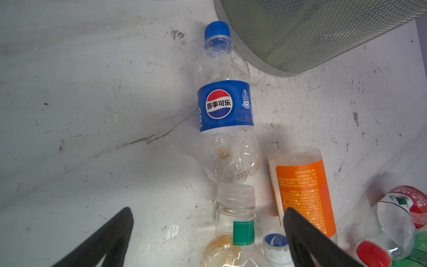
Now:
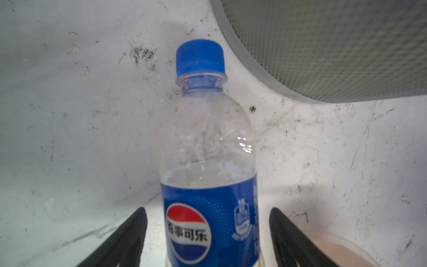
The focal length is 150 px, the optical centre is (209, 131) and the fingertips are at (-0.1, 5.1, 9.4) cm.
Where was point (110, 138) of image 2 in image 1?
[157, 80]
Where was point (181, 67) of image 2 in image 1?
[209, 35]
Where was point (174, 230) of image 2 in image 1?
[212, 105]
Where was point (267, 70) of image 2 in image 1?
[250, 49]
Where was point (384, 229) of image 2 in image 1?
[324, 158]
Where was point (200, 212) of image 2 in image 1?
[226, 91]
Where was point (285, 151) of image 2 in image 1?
[262, 101]
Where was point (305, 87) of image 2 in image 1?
[270, 57]
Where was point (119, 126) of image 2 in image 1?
[163, 73]
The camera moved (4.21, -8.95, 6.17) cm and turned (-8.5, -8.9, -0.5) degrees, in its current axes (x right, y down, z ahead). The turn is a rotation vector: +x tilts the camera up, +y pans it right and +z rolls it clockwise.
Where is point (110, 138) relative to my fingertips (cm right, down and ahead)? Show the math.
Match in image 1: (157, 80)
Lens distortion: small
Corrected for the turn = (157, 80) rotated by (8.5, 8.9, 0.5) degrees = (180, 56)
Shift in y = 56 - 138 = -82 px
Pixels from centre = 56 - 131 = -75 px
Depth = (focal length · move down - pixels from centre · move ahead) / shift = (150 · (-8.95) - (-75) · 6.17) / (-82) = (-1342.5 - (-462.75)) / (-82) = -879.75 / (-82) = 10.7 cm
Right of the camera = (x - centre x) · depth / focal length = (110 - 209) · 10.7 / 150 = -7.1 cm
Down from the camera = (y - centre y) · depth / focal length = (138 - 131) · 10.7 / 150 = 0.5 cm
Offset = (right, down, depth) - fingertips = (-7.1, 0.5, 10.7) - (-0.1, 5.1, 9.4) = (-7.0, -4.6, 1.3) cm
If I closed now, would that point be between the fingertips? no
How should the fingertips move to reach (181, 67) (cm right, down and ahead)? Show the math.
Match in image 1: (209, 35)
Lens distortion: small, but non-square pixels can throw off triangulation
Depth by eye ≈ 8.6 cm
Right of the camera ≈ -1.6 cm
Down from the camera ≈ -3.4 cm
Offset = (right, down, depth) - fingertips = (-1.6, -3.4, 8.6) - (-0.1, 5.1, 9.4) = (-1.5, -8.5, -0.8) cm
If I closed now, would that point be between the fingertips? no
